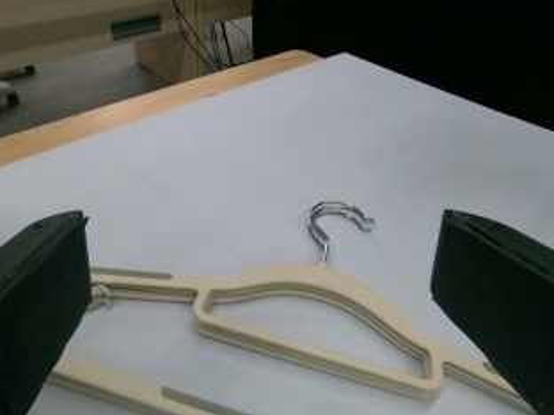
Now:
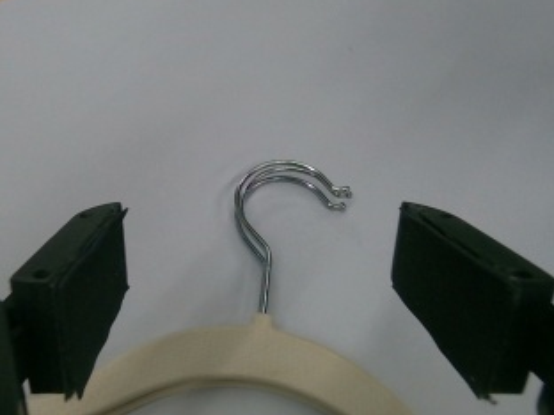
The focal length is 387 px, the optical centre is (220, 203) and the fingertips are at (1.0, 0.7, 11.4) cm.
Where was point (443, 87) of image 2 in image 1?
[439, 176]
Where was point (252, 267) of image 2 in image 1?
[316, 250]
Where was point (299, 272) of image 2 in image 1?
[343, 254]
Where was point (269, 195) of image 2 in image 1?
[326, 220]
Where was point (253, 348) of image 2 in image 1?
[318, 274]
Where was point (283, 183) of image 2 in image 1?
[333, 215]
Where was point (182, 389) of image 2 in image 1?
[277, 293]
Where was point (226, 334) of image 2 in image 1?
[303, 266]
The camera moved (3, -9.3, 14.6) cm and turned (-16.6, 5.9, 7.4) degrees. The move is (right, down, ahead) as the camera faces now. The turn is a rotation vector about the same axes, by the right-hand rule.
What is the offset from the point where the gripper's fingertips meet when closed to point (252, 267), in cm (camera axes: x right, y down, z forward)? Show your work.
In image 1: (316, 250)
Lens distortion: small
With the camera's turn undone = (316, 250) rotated by (16.6, -5.9, -7.4) degrees = (273, 127)
Parallax in y = 127 - 267 = -140 px
Pixels from centre = 127 - 203 = -76 px
Depth = (focal length × move down - pixels from centre × move ahead) / parallax = (387 × (-9.3) - (-76) × 14.6) / (-140) = (-3599.1 - (-1109.6)) / (-140) = -2489.5 / (-140) = 17.8 cm
Right of the camera = (x - centre x) × depth / focal length = (252 - 220) × 17.8 / 387 = 1.5 cm
Down from the camera = (y - centre y) × depth / focal length = (267 - 203) × 17.8 / 387 = 2.9 cm
Offset = (right, down, depth) - fingertips = (1.5, 2.9, 17.8) - (1.0, 0.7, 11.4) = (0.5, 2.2, 6.4) cm
Between the fingers? no
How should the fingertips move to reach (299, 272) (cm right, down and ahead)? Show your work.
In image 1: (343, 254)
Lens distortion: small
With the camera's turn undone = (343, 254) rotated by (16.6, -5.9, -7.4) degrees = (299, 128)
Parallax in y = 128 - 272 = -144 px
Pixels from centre = 128 - 203 = -75 px
Depth = (focal length × move down - pixels from centre × move ahead) / parallax = (387 × (-9.3) - (-75) × 14.6) / (-144) = (-3599.1 - (-1095)) / (-144) = -2504.1 / (-144) = 17.4 cm
Right of the camera = (x - centre x) × depth / focal length = (299 - 220) × 17.4 / 387 = 3.6 cm
Down from the camera = (y - centre y) × depth / focal length = (272 - 203) × 17.4 / 387 = 3.1 cm
Offset = (right, down, depth) - fingertips = (3.6, 3.1, 17.4) - (1.0, 0.7, 11.4) = (2.6, 2.4, 6.0) cm
Between the fingers? no
